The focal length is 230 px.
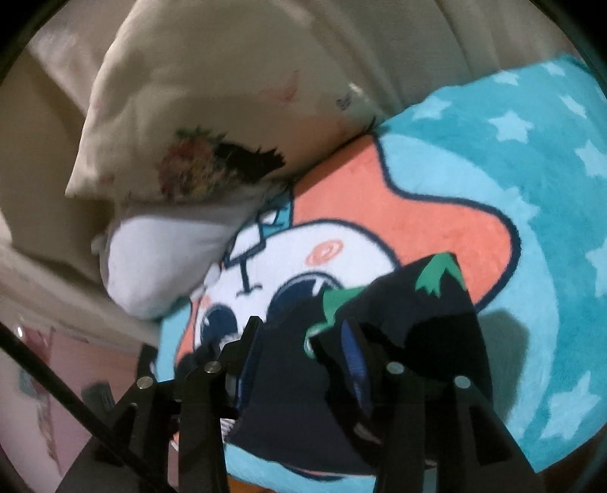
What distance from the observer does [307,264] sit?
0.249 m

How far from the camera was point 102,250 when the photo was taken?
342 millimetres

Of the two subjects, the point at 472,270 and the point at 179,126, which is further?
the point at 179,126

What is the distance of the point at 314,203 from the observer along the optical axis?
27.1cm

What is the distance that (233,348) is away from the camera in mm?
91

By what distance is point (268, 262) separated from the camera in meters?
0.292

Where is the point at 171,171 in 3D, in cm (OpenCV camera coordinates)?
(-14.5, -10.1, 22.0)

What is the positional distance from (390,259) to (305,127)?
0.163 metres

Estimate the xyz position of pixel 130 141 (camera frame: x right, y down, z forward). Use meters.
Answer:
(-0.170, -0.120, 0.165)

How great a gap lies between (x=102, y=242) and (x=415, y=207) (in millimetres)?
513

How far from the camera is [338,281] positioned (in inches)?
8.51

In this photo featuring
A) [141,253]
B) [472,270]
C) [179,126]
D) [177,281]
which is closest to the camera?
[472,270]

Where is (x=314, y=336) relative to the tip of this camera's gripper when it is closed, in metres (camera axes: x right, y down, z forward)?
(0.011, 0.028, 0.062)

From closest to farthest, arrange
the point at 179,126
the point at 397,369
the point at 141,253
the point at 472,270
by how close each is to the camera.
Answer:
the point at 397,369 → the point at 472,270 → the point at 179,126 → the point at 141,253

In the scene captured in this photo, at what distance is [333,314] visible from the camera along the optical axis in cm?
18.8

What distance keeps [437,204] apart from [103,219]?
506 mm

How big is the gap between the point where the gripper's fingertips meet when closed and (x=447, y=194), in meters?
0.167

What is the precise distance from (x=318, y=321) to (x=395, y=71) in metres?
0.314

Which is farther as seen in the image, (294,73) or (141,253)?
(141,253)

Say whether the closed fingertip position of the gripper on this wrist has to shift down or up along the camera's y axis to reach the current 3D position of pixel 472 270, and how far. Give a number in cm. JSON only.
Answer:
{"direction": "up", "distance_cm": 3.0}

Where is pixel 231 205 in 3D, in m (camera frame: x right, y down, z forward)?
(-0.101, -0.081, 0.326)

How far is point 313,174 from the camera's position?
292mm

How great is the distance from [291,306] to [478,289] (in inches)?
6.92

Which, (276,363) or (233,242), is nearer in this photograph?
(276,363)

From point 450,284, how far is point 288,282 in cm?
17.2

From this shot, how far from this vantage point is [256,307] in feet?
0.919

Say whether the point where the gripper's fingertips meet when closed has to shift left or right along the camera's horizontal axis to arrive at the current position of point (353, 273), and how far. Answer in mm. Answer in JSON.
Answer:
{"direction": "right", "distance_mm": 48}
